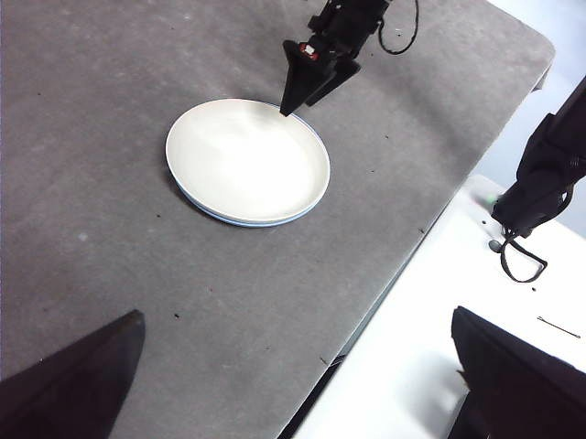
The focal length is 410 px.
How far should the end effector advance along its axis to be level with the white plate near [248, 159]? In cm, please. 42.5 cm
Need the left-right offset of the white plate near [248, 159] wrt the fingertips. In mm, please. Left 67 mm
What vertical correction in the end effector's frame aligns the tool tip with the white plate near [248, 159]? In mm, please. Down 43 mm
